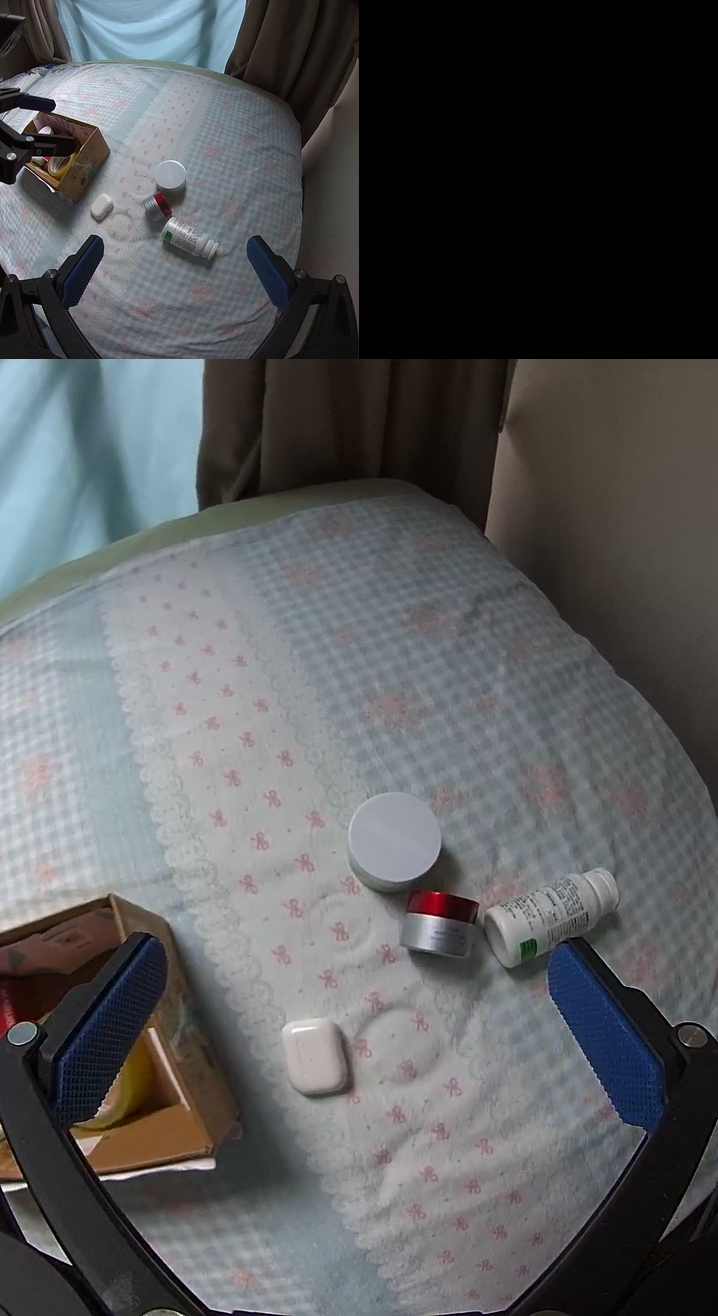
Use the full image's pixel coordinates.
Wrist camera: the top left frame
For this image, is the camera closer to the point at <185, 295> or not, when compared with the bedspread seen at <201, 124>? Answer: yes
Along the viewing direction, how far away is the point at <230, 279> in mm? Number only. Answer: 278
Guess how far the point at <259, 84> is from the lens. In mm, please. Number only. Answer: 582
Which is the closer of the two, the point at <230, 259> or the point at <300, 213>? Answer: point at <230, 259>
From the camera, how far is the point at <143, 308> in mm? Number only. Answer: 247
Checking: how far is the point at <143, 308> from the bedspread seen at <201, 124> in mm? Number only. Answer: 462
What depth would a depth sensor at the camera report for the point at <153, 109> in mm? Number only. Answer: 481
